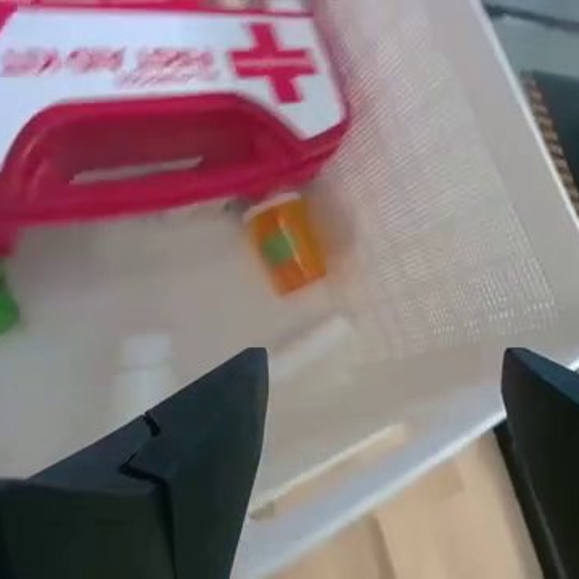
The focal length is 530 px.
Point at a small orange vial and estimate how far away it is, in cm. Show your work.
Location: (275, 219)
Edge pixels: (261, 253), (310, 230)
Apparent span = √((310 - 261)² + (253 - 230)²) = 54 px
Physical span ≈ 4.1 cm
Distance = focal length · physical span / apparent span = 530 · 4.1 / 54 = 40.2 cm
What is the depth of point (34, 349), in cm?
32.4
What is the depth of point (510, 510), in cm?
45.7
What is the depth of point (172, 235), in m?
0.374
